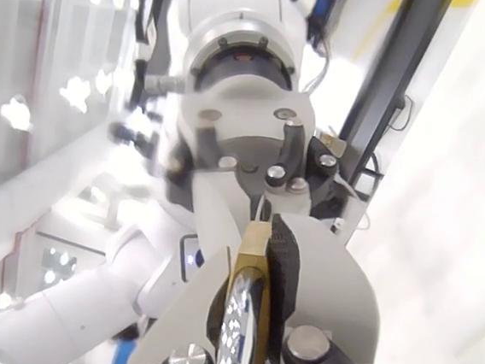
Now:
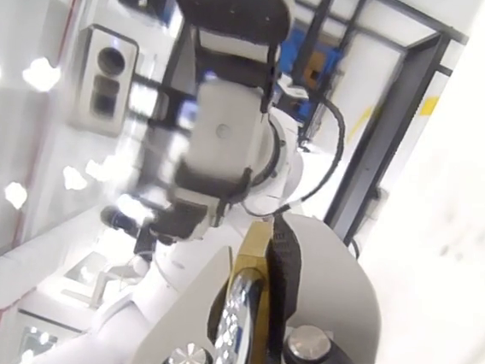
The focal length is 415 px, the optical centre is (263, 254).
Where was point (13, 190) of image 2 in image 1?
[14, 109]
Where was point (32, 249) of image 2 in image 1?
[43, 169]
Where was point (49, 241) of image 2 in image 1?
[59, 161]
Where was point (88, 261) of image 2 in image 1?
[99, 182]
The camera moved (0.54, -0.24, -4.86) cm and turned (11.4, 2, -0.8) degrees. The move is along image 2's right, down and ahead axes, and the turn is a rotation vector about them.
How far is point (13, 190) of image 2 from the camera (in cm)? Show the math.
Same point in image 1: (14, 109)
Lens distortion: too large to triangulate
Depth by eye: about 496.2 cm
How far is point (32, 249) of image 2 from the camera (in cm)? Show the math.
Same point in image 1: (43, 169)
Lens distortion: small
Corrected for the turn = (43, 169) rotated by (-11.4, -2, 0.8) degrees = (30, 249)
Parallax in x = 30 - 32 = -2 px, too small to triangulate
Depth by eye: about 532.8 cm
